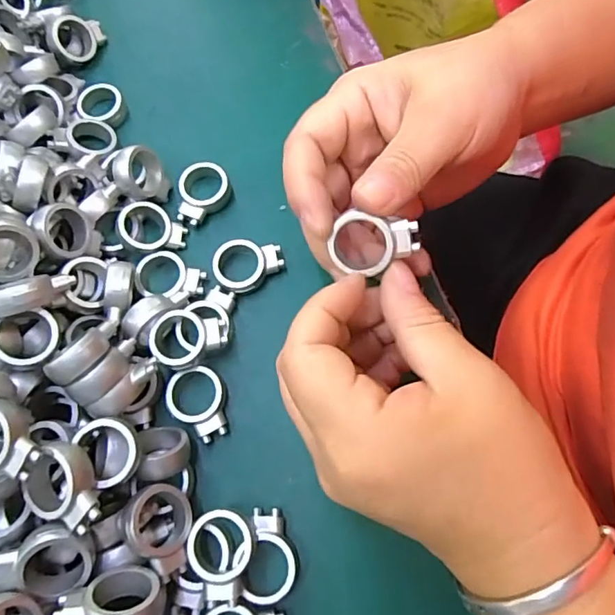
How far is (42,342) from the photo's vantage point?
8.95 inches

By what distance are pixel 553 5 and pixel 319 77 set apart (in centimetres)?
12.3

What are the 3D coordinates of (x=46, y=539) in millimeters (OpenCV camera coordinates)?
(-92, 81, 185)

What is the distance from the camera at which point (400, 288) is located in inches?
7.58

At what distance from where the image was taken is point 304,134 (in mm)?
202

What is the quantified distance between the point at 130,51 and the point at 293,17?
102 mm

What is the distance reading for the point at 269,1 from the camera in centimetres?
31.7

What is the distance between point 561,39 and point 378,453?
19.1 cm

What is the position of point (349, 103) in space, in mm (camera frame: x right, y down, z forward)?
(17, -83, 208)

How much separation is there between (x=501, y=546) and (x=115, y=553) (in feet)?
0.457

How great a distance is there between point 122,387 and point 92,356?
0.018 metres

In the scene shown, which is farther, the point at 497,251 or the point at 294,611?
the point at 497,251

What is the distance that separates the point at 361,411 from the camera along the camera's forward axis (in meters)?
0.158

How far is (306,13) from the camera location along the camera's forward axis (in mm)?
307

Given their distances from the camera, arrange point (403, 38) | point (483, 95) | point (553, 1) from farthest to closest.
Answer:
point (403, 38)
point (553, 1)
point (483, 95)

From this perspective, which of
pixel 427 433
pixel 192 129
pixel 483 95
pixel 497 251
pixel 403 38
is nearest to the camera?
pixel 427 433

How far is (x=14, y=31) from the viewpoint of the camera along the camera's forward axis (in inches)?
11.56

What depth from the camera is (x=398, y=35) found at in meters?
0.730

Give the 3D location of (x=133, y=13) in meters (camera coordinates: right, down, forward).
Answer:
(-0.110, -0.186, 0.318)

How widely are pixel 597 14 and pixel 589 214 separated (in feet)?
0.536

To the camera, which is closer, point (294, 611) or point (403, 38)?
point (294, 611)

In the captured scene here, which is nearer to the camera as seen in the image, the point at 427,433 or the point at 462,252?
the point at 427,433

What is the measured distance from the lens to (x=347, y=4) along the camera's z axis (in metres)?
0.481
